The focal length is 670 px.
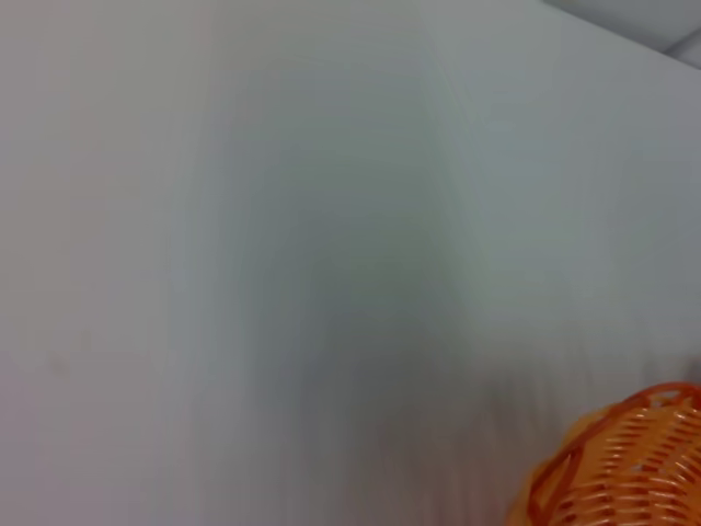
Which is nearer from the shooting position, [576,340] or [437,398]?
[437,398]

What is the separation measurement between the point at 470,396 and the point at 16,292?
0.548ft

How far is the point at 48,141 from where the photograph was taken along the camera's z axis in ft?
0.692

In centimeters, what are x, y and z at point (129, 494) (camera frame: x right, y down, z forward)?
(-5.9, 6.3, 18.6)

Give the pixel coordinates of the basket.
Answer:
[623, 465]

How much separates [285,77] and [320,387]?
0.128m

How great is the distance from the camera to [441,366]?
26.3cm

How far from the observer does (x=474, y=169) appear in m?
0.317

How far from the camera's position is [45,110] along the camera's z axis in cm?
21.4

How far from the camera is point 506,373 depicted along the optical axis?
0.280 meters

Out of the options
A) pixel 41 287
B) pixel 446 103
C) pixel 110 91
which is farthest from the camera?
pixel 446 103

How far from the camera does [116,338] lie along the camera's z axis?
0.653 feet

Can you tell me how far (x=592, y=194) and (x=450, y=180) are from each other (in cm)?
10.3

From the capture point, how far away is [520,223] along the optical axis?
0.322 meters

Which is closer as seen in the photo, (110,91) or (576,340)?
(110,91)

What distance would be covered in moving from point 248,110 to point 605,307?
0.655 ft

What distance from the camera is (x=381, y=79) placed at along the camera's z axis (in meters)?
0.305

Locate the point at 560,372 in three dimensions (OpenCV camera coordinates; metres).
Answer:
(0.097, 0.047, 0.299)
